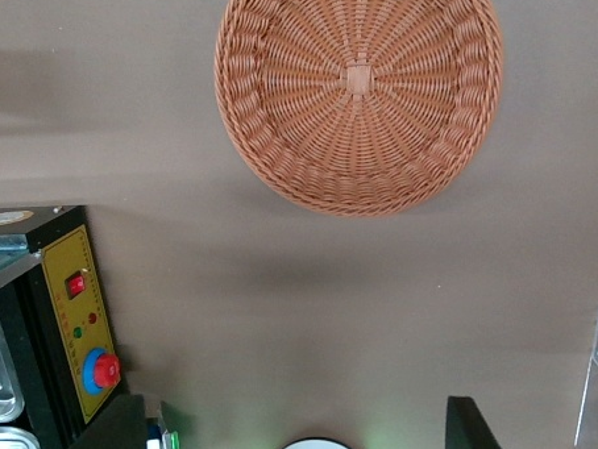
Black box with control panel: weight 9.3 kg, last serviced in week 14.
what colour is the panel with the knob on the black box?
The panel is yellow.
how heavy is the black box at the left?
The black box weighs 9.3 kg.
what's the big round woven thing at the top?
A wicker basket
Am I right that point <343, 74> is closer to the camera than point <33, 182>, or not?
yes
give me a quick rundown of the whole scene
A round wicker basket sits at the top on a plain grey-brown surface. At the left is a black box with a yellow control panel that has a switch and a red and blue knob. Dark gripper parts and part of a white round object show along the bottom edge.
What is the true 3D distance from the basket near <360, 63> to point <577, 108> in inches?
10 inches
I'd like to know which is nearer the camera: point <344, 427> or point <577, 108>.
point <577, 108>
